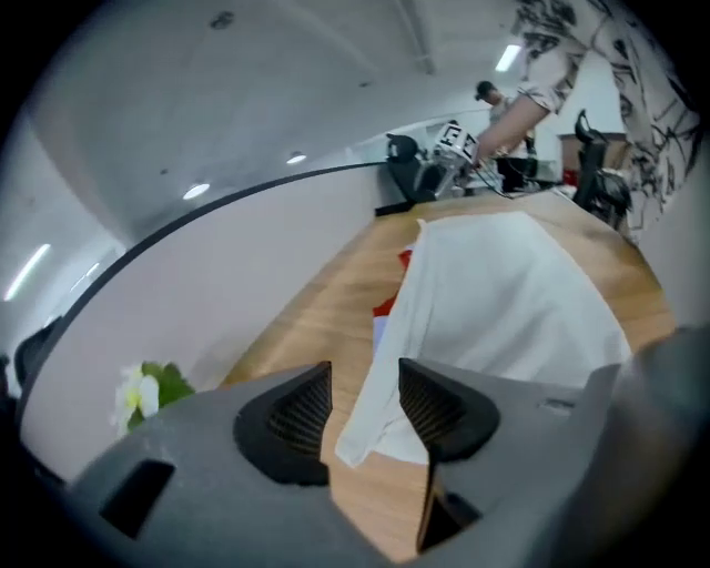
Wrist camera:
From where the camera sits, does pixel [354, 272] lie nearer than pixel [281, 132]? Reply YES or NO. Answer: YES
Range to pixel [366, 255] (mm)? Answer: 431 millimeters
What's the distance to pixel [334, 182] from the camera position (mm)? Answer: 491 millimeters
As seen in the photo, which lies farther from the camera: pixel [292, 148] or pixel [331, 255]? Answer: Pixel [292, 148]
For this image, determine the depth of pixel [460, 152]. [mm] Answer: 295 millimeters
